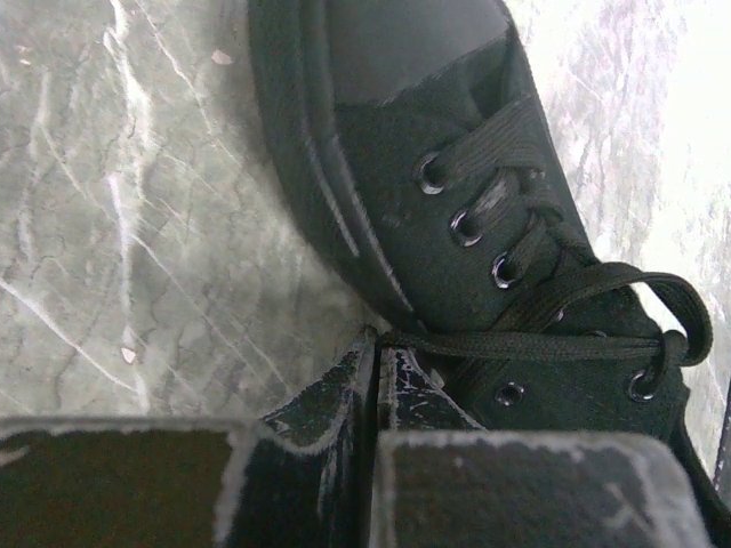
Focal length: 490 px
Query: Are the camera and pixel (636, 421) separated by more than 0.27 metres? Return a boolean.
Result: False
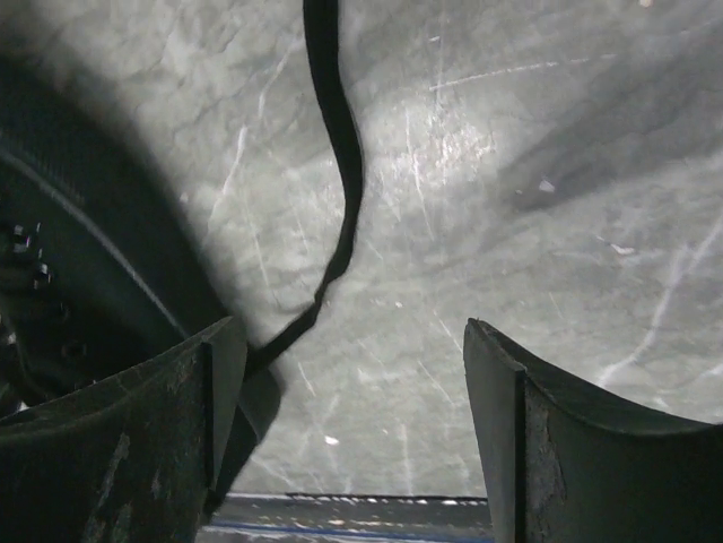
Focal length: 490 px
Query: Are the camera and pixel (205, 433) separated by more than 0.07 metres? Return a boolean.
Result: True
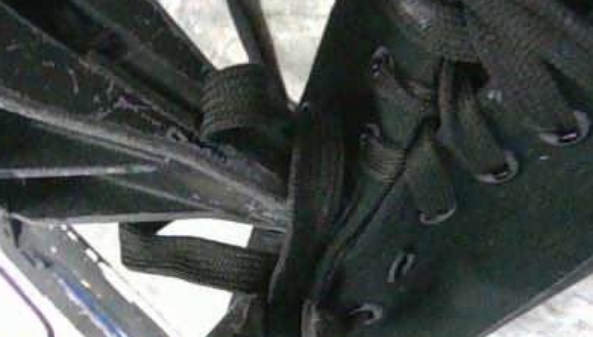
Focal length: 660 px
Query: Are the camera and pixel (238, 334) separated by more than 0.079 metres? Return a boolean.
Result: True
